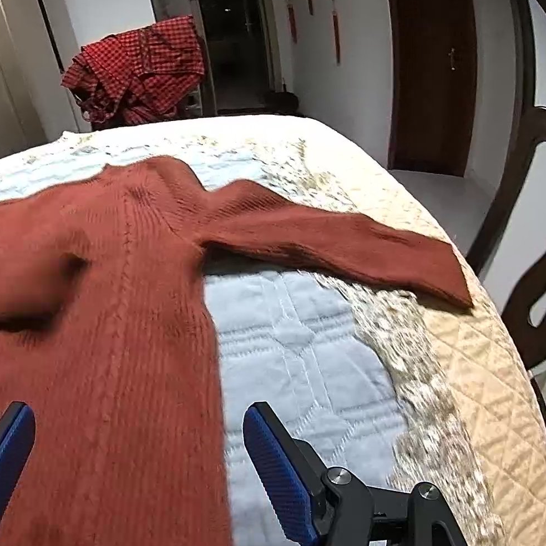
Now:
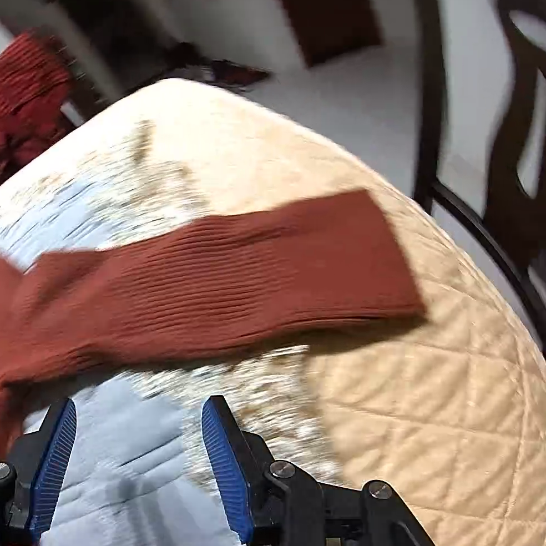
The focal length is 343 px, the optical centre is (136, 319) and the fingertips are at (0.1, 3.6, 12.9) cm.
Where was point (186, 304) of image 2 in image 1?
[349, 250]
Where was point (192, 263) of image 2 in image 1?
[354, 232]
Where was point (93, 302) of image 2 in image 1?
[286, 223]
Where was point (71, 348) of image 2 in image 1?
[271, 241]
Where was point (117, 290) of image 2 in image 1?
[304, 224]
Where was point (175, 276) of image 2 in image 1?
[343, 233]
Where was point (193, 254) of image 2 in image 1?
[354, 228]
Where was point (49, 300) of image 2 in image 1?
[244, 209]
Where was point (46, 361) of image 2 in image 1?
[248, 241]
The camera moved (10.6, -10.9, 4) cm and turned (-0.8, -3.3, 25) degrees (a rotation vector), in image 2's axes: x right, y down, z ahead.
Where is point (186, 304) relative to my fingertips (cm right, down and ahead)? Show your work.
In image 1: (349, 250)
Lens distortion: too large to triangulate
Estimated depth ~ 15.6 cm
Right of the camera = (x - centre x) * depth / focal length = (186 - 136) * 15.6 / 343 = 2.3 cm
Down from the camera = (y - centre y) * depth / focal length = (304 - 319) * 15.6 / 343 = -0.7 cm
Offset = (right, down, depth) - fingertips = (2.3, -0.7, 15.6) - (0.1, 3.6, 12.9) = (2.2, -4.3, 2.7) cm
If I closed now, would that point be between the fingertips? no
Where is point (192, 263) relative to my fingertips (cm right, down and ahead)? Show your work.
In image 1: (354, 232)
Lens distortion: too large to triangulate
Estimated depth ~ 16.6 cm
Right of the camera = (x - centre x) * depth / focal length = (192 - 136) * 16.6 / 343 = 2.7 cm
Down from the camera = (y - centre y) * depth / focal length = (263 - 319) * 16.6 / 343 = -2.7 cm
Offset = (right, down, depth) - fingertips = (2.7, -2.7, 16.6) - (0.1, 3.6, 12.9) = (2.6, -6.3, 3.7) cm
If I closed now, would that point be between the fingertips? no
